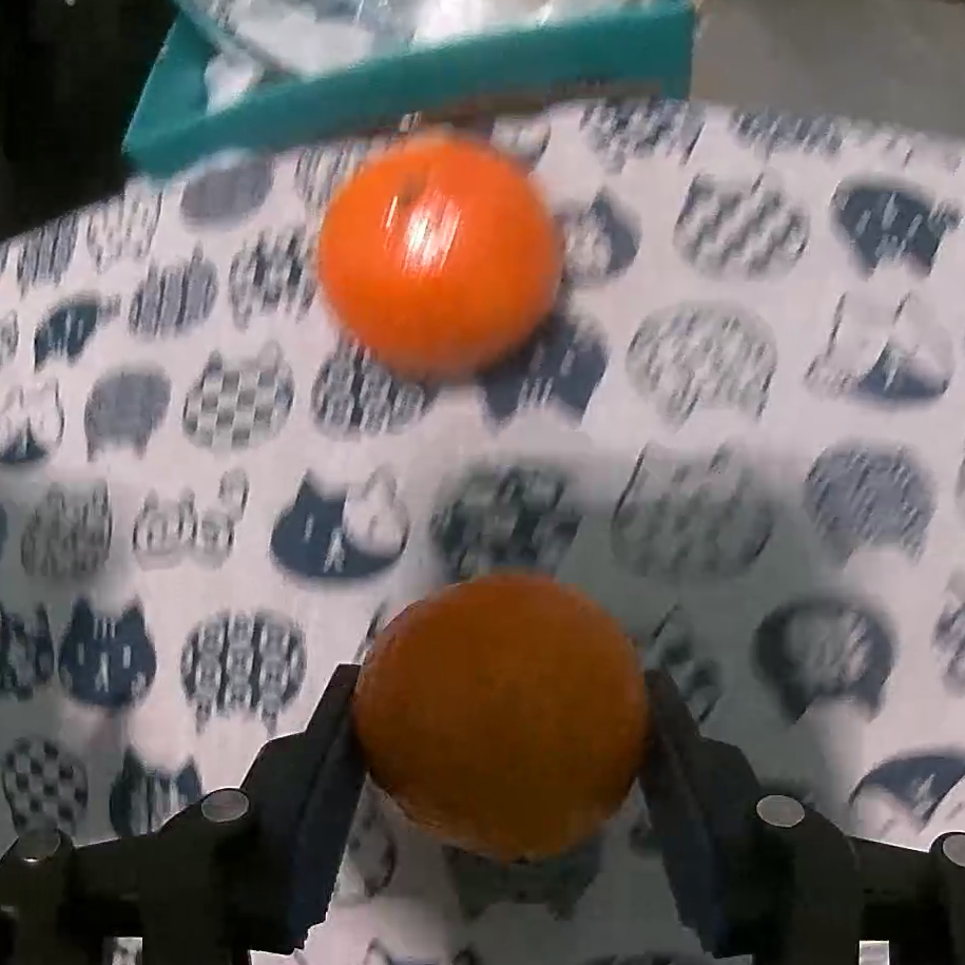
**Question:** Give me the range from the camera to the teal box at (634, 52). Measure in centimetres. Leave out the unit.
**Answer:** 29.2

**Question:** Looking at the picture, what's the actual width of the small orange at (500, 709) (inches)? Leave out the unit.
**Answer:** 1.8

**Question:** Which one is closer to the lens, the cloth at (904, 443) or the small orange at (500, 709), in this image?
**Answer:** small orange

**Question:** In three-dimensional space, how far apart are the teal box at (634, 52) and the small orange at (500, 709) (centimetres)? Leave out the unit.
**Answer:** 36.5

